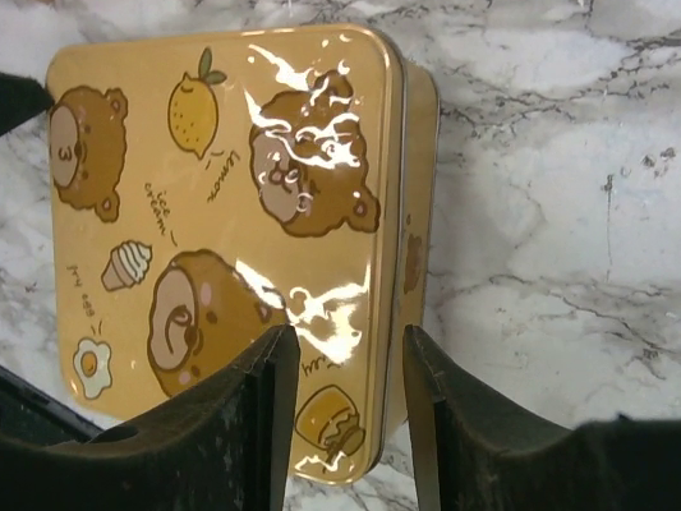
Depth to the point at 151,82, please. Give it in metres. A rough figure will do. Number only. 0.22
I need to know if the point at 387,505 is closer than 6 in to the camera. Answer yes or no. No
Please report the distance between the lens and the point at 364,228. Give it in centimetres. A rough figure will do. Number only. 18
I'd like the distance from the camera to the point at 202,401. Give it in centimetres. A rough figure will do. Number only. 9
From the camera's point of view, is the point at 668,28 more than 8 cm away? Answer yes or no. Yes
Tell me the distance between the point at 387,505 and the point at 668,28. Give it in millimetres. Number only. 254
